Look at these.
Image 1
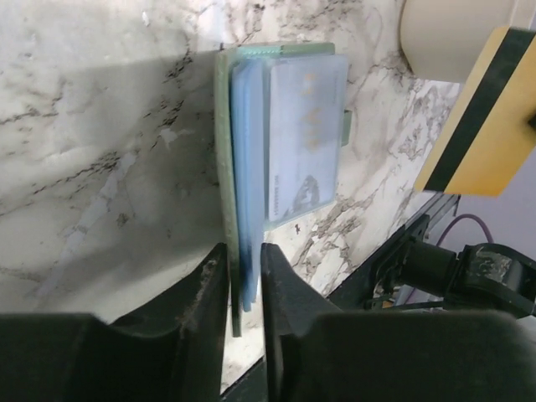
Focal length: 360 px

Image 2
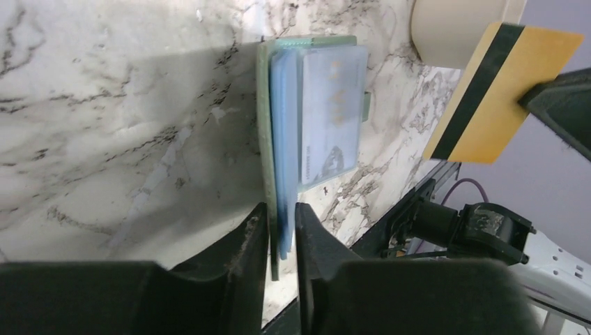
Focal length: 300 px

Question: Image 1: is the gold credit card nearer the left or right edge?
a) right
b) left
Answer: a)

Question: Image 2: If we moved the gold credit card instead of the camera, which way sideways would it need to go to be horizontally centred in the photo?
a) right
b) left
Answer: b)

